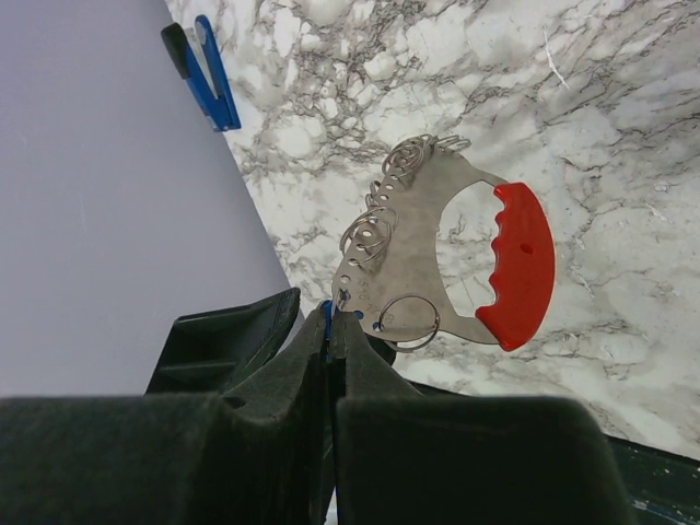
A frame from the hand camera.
What's the depth to the spot at pixel column 190, row 200?
a: 35 cm
b: 70 cm
Answer:
b
Is it the case that the spot at pixel column 268, row 137 is closer to the camera than the spot at pixel column 616, row 26?
a: No
b: Yes
Answer:
a
Who's closer to the camera, the spot at pixel column 121, row 394 or the spot at pixel column 205, row 323?
a: the spot at pixel column 121, row 394
b: the spot at pixel column 205, row 323
Answer:
b
Am I right that the spot at pixel column 223, row 49 is closer to the camera than the spot at pixel column 198, row 201, or not?
a: Yes
b: No
Answer:
a
